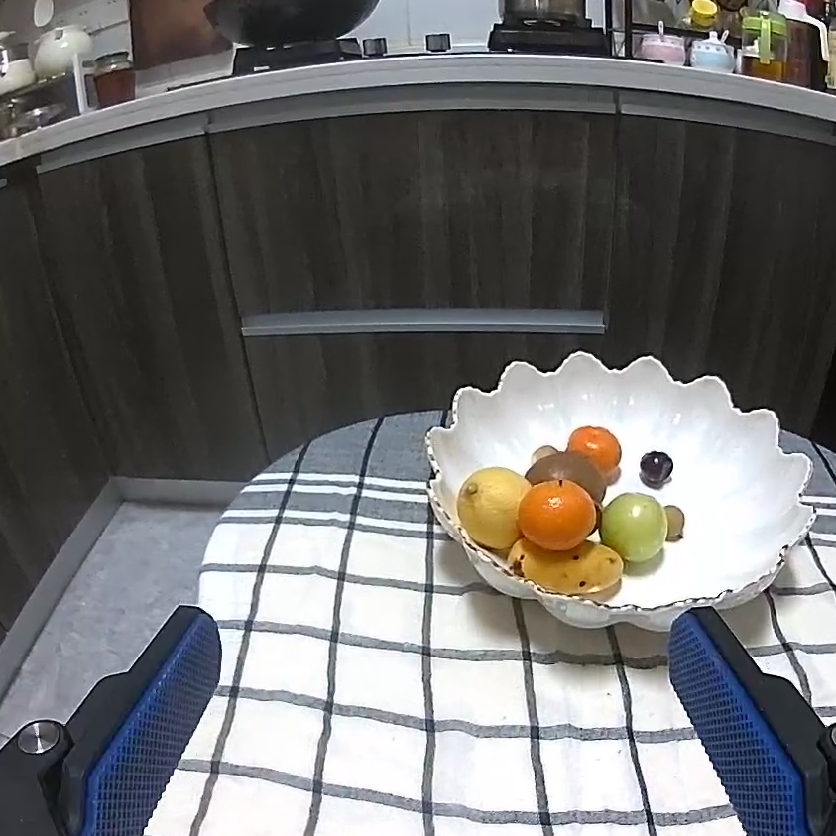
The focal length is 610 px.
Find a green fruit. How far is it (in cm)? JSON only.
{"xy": [630, 522], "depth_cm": 39.5}
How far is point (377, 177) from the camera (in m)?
0.817
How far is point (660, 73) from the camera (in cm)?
67.6
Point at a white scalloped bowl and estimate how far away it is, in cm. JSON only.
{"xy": [735, 485], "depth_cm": 45.6}
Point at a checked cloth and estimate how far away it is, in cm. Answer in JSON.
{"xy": [442, 821], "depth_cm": 27.5}
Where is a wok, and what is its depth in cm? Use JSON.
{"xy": [299, 11], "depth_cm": 82.3}
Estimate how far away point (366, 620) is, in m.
0.394
